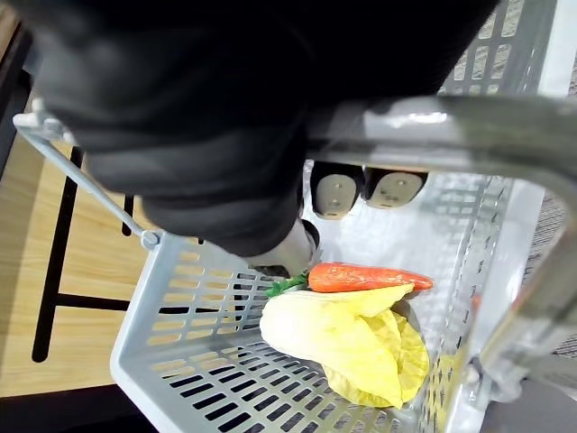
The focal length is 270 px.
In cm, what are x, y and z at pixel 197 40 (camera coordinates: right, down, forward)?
(-1.3, -2.9, 4.2)

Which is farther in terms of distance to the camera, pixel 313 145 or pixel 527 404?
pixel 527 404

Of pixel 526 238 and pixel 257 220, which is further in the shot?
pixel 526 238

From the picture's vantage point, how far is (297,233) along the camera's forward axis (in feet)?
0.289

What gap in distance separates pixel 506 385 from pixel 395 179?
98 mm

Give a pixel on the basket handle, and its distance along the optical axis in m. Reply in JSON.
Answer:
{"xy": [451, 117], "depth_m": 0.051}

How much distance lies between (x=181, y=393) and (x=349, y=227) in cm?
27.2

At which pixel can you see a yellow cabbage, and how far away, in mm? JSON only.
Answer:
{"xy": [347, 337], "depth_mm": 262}

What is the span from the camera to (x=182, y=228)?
0.224 feet

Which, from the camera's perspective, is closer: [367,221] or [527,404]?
[527,404]

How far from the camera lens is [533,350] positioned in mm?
84

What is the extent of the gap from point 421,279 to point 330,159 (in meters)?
0.276

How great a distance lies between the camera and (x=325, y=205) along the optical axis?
0.102m

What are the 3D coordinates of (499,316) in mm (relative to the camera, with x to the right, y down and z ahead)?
(97, 40, 121)

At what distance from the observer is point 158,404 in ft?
0.735

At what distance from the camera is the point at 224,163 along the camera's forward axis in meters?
0.054

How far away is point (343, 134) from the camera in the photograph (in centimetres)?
6.2

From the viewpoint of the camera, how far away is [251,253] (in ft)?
0.275

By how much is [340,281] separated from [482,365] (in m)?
0.194
